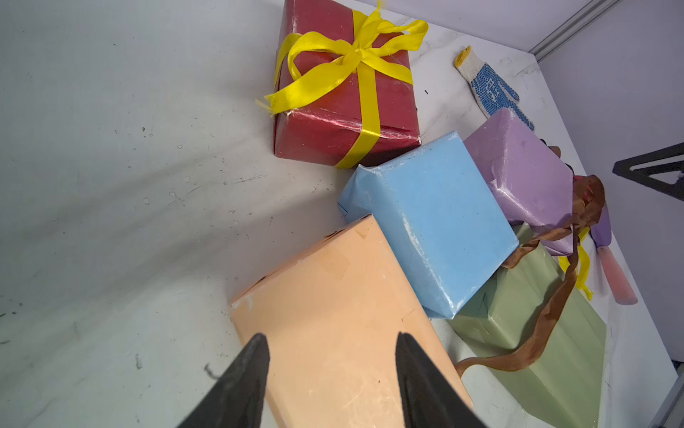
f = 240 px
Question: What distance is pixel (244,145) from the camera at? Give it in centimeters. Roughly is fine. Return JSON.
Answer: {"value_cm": 24}

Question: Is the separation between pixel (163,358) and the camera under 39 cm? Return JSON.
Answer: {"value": true}

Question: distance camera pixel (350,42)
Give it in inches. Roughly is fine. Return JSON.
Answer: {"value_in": 9}

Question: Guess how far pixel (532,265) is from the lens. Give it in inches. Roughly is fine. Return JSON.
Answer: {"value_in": 10}

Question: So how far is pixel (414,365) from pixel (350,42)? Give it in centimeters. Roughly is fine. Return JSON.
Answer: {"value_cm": 25}

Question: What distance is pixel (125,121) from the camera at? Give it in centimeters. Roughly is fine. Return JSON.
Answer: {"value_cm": 21}

